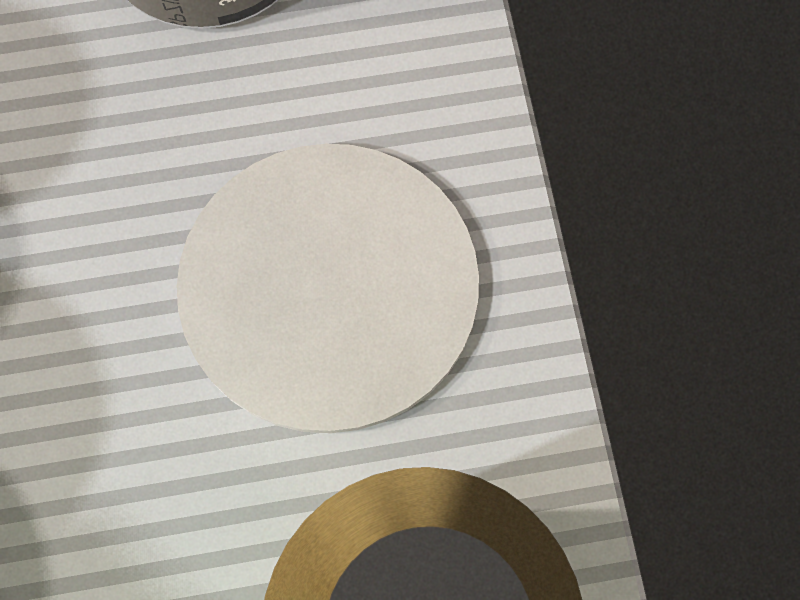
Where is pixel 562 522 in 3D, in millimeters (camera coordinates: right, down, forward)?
(44, 60, 271)

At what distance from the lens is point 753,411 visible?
1071 millimetres

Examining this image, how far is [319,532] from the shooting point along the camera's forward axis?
0.177m

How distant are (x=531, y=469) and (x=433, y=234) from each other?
0.072 m

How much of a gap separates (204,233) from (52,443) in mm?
72

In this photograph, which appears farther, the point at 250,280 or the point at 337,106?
the point at 337,106

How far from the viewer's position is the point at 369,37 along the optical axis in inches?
12.40

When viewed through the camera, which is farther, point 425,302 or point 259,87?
point 259,87

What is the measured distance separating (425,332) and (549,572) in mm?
116

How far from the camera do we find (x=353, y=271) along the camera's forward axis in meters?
0.288

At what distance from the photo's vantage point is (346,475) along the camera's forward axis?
27.4 cm

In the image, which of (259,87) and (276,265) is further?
(259,87)

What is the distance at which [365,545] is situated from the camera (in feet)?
0.539

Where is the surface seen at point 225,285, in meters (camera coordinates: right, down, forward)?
(-0.050, -0.004, 0.286)

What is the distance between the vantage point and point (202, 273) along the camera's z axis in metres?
0.288

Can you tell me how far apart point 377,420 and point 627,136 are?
959 mm

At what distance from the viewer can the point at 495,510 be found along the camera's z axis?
0.581 ft

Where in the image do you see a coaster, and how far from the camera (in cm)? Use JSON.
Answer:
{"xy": [328, 288], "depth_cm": 28.6}
